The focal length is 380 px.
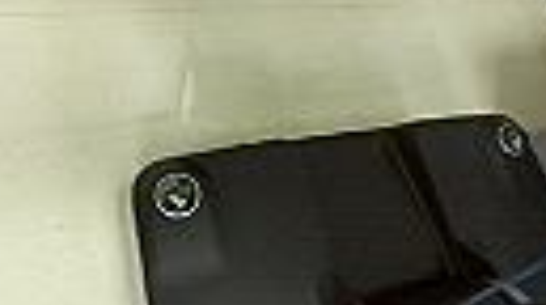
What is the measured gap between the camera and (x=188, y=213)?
18.10 inches

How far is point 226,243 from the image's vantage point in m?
0.461

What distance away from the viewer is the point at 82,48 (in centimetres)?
78.4

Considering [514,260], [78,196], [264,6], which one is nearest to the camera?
[514,260]

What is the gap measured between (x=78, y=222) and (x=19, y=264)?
112 millimetres

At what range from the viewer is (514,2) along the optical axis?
45.94 inches

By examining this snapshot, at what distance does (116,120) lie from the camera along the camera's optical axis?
2.505 feet

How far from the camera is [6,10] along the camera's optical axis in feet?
2.518

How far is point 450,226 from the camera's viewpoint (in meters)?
0.535

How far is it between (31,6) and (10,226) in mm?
430

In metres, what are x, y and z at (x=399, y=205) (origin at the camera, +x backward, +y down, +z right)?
(-0.562, 0.079, 0.188)

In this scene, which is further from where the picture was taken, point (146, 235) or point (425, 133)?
point (425, 133)

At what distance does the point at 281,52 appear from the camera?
2.960ft

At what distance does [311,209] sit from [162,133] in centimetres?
40.8

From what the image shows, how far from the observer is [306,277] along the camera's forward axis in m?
0.460

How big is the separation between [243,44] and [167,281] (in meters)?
0.595

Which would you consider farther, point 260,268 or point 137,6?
point 137,6

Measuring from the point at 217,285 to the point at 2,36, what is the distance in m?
0.663

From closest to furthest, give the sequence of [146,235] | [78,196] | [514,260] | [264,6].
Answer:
[146,235] < [514,260] < [78,196] < [264,6]

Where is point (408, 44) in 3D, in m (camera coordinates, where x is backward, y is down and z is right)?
(-1.013, -0.283, 0.356)

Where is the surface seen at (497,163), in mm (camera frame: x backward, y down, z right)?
(-603, 17, 358)

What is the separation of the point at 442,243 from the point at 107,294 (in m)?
0.563

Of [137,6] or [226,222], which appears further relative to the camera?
[137,6]
